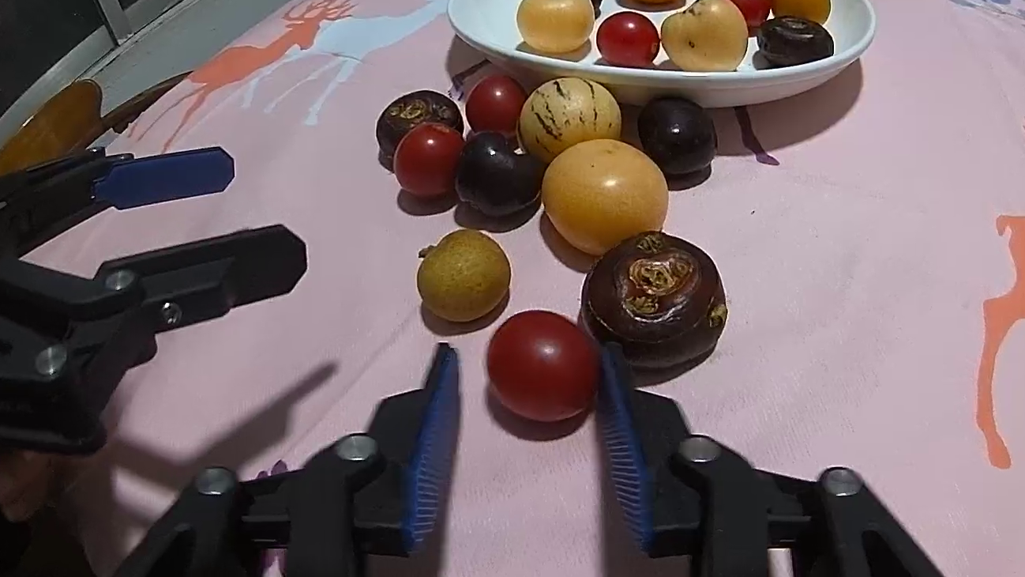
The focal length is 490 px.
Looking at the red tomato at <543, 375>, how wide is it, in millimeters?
28 millimeters

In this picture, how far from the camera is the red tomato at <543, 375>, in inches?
4.4 inches

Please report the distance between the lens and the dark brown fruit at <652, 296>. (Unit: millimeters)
127 millimeters

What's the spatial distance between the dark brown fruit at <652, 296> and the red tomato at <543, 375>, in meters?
0.037 meters

